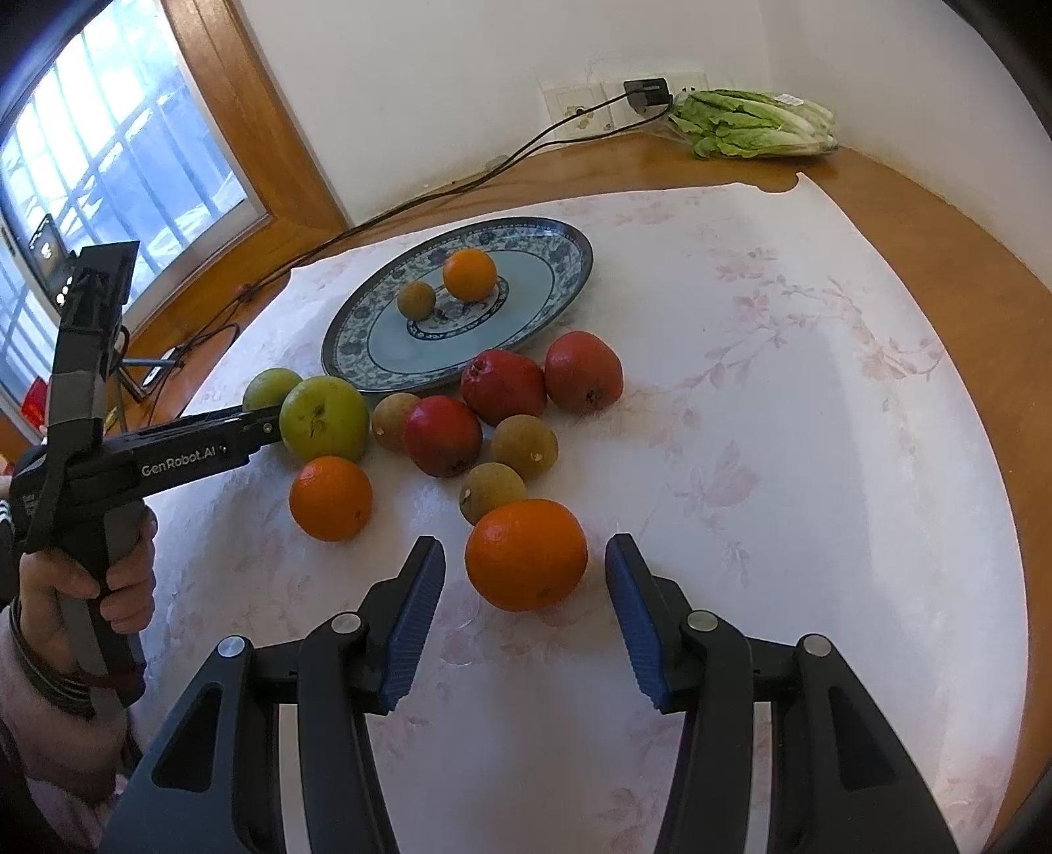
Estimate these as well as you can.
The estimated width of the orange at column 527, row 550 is 35 mm.
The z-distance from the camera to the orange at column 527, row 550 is 107 mm.
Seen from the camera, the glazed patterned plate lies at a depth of 235 mm.
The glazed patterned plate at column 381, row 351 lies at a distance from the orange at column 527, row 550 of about 178 mm.
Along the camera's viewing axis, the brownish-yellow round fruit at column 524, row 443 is 146 mm out.
